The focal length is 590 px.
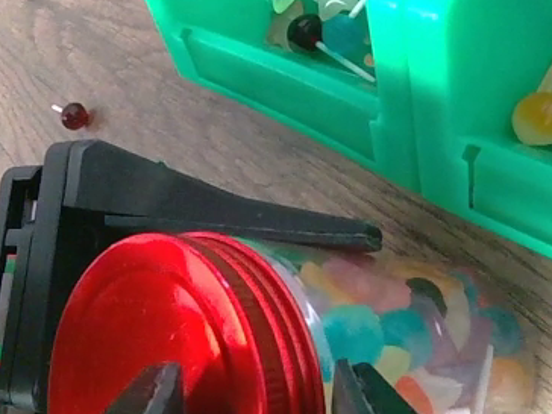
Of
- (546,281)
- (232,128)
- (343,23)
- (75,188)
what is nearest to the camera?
(75,188)

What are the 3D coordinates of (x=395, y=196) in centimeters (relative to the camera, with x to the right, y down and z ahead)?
(4.2, -0.4, 21.4)

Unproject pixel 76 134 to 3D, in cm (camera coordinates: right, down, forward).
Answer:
(-11.9, -4.3, 34.5)

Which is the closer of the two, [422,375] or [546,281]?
[422,375]

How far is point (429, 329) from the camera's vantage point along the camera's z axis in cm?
13.7

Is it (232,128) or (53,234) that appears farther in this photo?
(232,128)

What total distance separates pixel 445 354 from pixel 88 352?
0.079 metres

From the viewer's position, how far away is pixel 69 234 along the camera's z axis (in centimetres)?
15.5

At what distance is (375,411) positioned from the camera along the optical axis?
7.5 centimetres

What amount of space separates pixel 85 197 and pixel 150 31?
183 mm

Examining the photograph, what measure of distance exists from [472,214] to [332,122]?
51 millimetres

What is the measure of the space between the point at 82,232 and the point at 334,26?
0.122m

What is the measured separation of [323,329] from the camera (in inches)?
4.18

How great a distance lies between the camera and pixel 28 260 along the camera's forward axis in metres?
0.154

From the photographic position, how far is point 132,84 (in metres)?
0.315

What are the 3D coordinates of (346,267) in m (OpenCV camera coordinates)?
(0.016, 0.013, 0.133)

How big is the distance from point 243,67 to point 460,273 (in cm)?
10.0

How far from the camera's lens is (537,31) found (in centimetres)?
15.3

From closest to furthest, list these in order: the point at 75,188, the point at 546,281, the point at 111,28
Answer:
the point at 75,188 → the point at 546,281 → the point at 111,28

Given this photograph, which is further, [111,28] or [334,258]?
[111,28]

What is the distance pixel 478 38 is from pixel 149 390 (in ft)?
0.339

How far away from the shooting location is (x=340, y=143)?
0.618 feet

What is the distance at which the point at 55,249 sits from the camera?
0.494 ft
